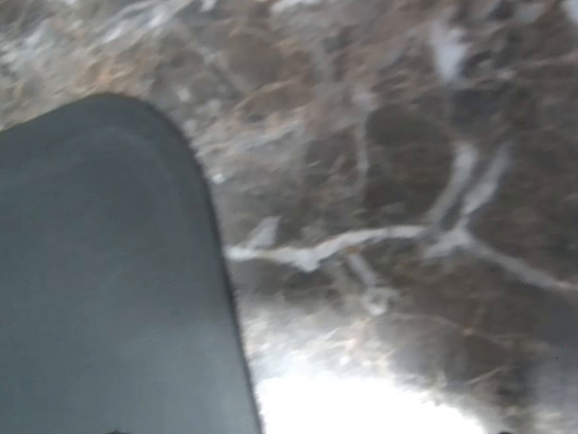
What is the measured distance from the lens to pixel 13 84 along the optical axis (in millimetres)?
135

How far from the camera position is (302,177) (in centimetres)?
11.1

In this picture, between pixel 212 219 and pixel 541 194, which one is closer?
pixel 541 194

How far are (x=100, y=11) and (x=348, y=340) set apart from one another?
0.126 metres

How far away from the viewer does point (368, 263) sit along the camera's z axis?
109 mm

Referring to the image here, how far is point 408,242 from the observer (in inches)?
4.14

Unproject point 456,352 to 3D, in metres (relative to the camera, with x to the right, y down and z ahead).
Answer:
(0.050, 0.038, 0.106)

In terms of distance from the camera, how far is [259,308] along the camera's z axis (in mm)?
122

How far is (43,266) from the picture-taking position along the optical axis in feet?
0.468

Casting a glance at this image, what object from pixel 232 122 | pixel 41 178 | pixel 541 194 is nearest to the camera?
pixel 541 194

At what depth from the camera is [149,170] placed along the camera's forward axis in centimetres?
12.4

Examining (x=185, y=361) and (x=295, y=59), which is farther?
(x=185, y=361)

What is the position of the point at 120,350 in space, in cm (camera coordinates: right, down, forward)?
(-6.4, 4.7, 13.8)

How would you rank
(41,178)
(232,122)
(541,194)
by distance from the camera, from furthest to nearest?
(41,178)
(232,122)
(541,194)

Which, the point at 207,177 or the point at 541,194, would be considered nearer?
the point at 541,194

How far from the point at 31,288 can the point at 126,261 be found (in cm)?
4.7

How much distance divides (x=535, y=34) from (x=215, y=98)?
87 millimetres

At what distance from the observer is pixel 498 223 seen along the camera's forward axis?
0.098 m

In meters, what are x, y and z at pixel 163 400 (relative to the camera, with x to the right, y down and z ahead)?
(-0.047, 0.065, 0.136)

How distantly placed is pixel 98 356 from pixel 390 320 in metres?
0.112

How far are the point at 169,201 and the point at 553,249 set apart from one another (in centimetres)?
11.5

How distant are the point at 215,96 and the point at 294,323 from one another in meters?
0.071

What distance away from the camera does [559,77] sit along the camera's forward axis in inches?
3.54
